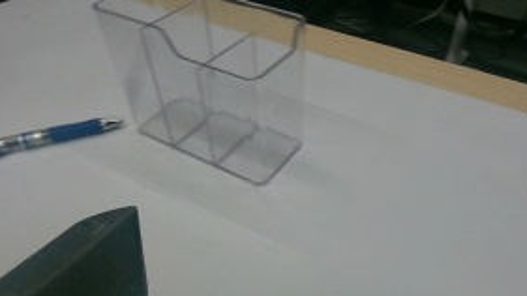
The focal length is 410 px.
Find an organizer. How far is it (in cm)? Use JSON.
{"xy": [203, 45], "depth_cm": 30.0}
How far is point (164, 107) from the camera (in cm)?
28.9
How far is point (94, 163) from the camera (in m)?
0.304
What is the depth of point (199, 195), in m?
0.283
